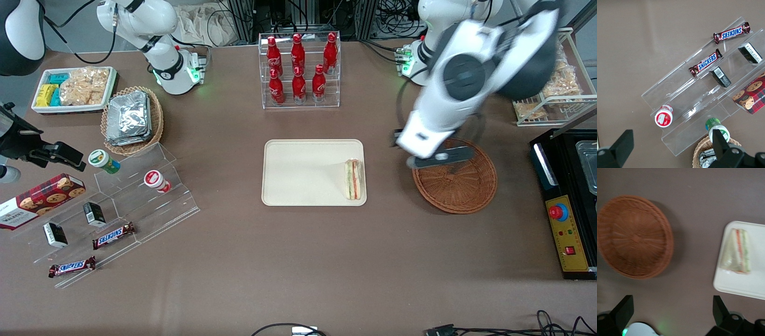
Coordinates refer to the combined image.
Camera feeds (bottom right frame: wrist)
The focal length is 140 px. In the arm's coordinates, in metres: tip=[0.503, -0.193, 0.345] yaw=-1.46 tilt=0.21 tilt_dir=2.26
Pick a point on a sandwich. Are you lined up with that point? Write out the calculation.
Sandwich: pixel (739, 252)
Where the gripper would land: (696, 242)
Error right in the image ≈ 0.146 m
Error up in the image ≈ -0.028 m
Image right, in the arm's axes = (cos(yaw), sin(yaw)) = (cos(-1.46), sin(-1.46)) = (0.111, -0.994)
Image up, in the arm's axes = (-sin(yaw), cos(yaw)) = (0.994, 0.111)
Move = error right × image right + error up × image up = 0.146 × (0.111, -0.994) + (-0.028) × (0.994, 0.111) = (-0.012, -0.148) m
Goal = tip + move = (0.503, -0.193) + (-0.012, -0.148) = (0.491, -0.341) m
Distance to move = √((-0.012)² + (-0.148)²) = 0.148 m
Lined up (within 0.02 m)? 0.148 ≥ 0.02, so no
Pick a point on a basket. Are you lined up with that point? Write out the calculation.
Basket: pixel (633, 236)
Where the gripper would land: (696, 242)
Error right in the image ≈ -0.233 m
Error up in the image ≈ 0.021 m
Image right, in the arm's axes = (cos(yaw), sin(yaw)) = (cos(-1.46), sin(-1.46)) = (0.111, -0.994)
Image up, in the arm's axes = (-sin(yaw), cos(yaw)) = (0.994, 0.111)
Move = error right × image right + error up × image up = -0.233 × (0.111, -0.994) + 0.021 × (0.994, 0.111) = (-0.005, 0.234) m
Goal = tip + move = (0.503, -0.193) + (-0.005, 0.234) = (0.498, 0.041) m
Distance to move = √((-0.005)² + 0.234²) = 0.234 m
Lined up (within 0.02 m)? 0.234 ≥ 0.02, so no
